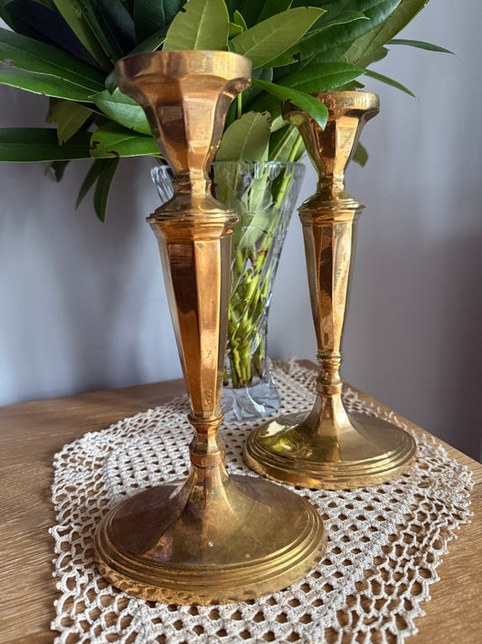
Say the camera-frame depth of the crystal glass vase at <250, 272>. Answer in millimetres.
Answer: 560 mm.
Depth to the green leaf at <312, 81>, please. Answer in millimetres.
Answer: 502 mm.
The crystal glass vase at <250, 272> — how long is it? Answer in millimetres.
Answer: 182 mm.
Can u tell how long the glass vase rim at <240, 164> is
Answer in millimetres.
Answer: 104 mm.
